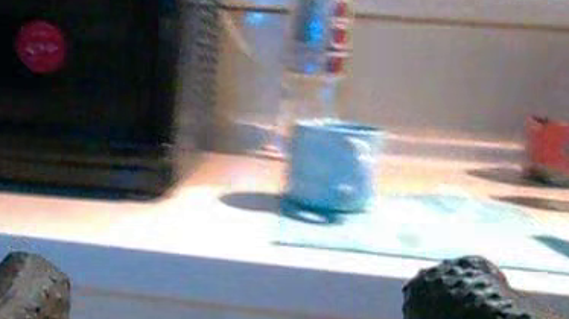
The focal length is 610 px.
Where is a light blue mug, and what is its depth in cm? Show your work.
Location: (333, 155)
Edges: (289, 157), (372, 174)
Size in pixels = √((372 - 289)² + (174 - 157)²) = 85 px
Real size ≈ 7.2 cm
Depth = focal length · real size / size in pixels = 610 · 7.2 / 85 = 51.7 cm
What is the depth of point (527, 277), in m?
0.39
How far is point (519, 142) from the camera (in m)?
0.84
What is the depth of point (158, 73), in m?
0.52
